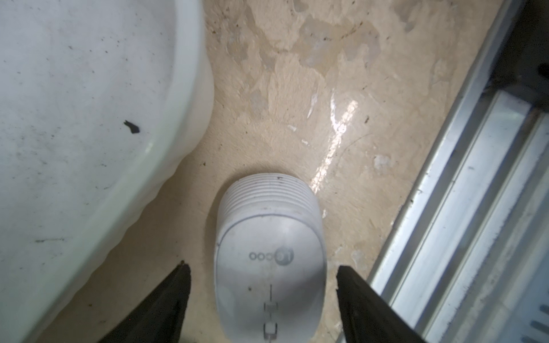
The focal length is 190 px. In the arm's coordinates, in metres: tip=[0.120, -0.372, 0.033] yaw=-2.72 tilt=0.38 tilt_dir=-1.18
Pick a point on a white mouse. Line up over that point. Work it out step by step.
White mouse: at (270, 261)
Where the gripper would land: (267, 275)
Offset right in the picture ~ 0.001 m
Offset up in the picture ~ 0.014 m
Picture right, in the arm's axes = (cos(yaw), sin(yaw)) = (cos(-2.72), sin(-2.72)) = (-0.912, -0.409)
Picture up, in the arm's axes = (-sin(yaw), cos(yaw)) = (0.409, -0.912)
Move = offset right * picture right + offset up * picture up = 0.001 * (-0.912, -0.409) + 0.014 * (0.409, -0.912) = (0.005, -0.013) m
Target = tip + move = (0.120, -0.372) + (0.005, -0.013) = (0.125, -0.385) m
Length of the move = sqrt(0.005**2 + (-0.013)**2) = 0.014 m
Lined up to begin with (within 0.02 m)? 0.014 < 0.02, so yes
